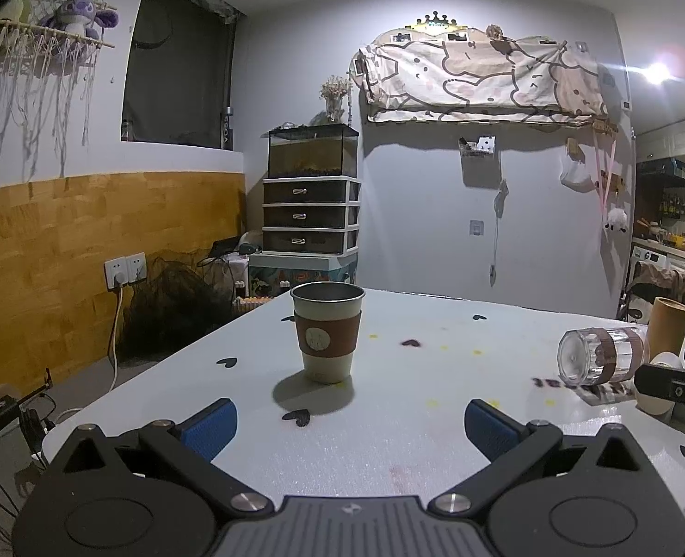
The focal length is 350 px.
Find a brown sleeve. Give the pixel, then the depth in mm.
327,333, 352 millimetres
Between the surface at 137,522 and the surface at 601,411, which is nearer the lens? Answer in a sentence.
Between the surface at 601,411 and the surface at 137,522, the one more in the foreground is the surface at 137,522.
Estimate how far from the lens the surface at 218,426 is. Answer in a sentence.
Relative to the camera, the surface at 218,426 sits at a depth of 115 millimetres.
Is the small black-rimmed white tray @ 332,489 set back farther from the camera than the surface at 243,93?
This image doesn't seem to have a small black-rimmed white tray in it.
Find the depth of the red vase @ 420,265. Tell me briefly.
No red vase in view, so I can't say.
